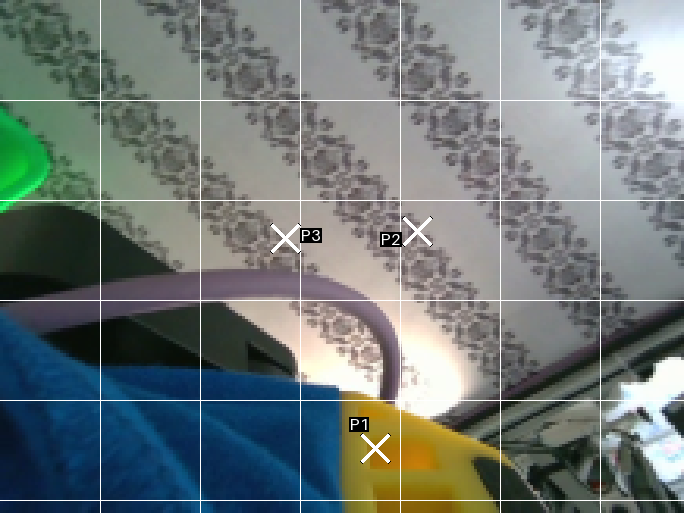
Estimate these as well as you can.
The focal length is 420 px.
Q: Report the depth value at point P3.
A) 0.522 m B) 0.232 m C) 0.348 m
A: A
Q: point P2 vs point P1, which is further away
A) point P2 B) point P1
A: A
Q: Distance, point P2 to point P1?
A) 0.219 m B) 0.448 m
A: B
